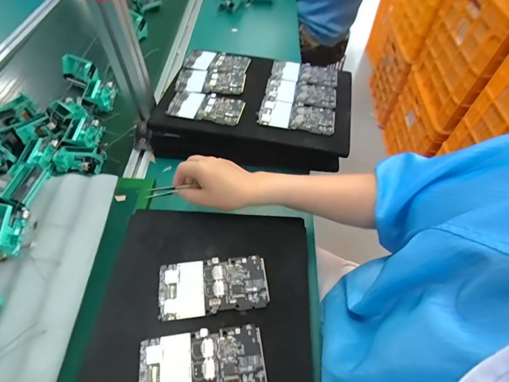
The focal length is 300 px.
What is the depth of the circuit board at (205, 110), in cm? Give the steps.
Edge pixels: (170, 101), (242, 114)
Actual size ≈ 13.2 cm
Size in pixels = √((242 - 170)² + (114 - 101)²) = 73 px
Distance from the camera = focal length × actual size / size in pixels = 300 × 13.2 / 73 = 54.2 cm
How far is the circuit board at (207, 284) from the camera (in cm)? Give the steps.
Edge pixels: (157, 295), (267, 279)
Actual size ≈ 13.4 cm
Size in pixels = √((267 - 157)² + (295 - 279)²) = 111 px
Distance from the camera = focal length × actual size / size in pixels = 300 × 13.4 / 111 = 36.2 cm
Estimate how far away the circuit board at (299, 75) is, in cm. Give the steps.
Edge pixels: (271, 70), (337, 78)
Actual size ≈ 13.6 cm
Size in pixels = √((337 - 271)² + (78 - 70)²) = 66 px
Distance from the camera = focal length × actual size / size in pixels = 300 × 13.6 / 66 = 61.8 cm
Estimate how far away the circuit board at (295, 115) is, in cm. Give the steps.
Edge pixels: (258, 111), (334, 124)
Actual size ≈ 13.7 cm
Size in pixels = √((334 - 258)² + (124 - 111)²) = 77 px
Distance from the camera = focal length × actual size / size in pixels = 300 × 13.7 / 77 = 53.4 cm
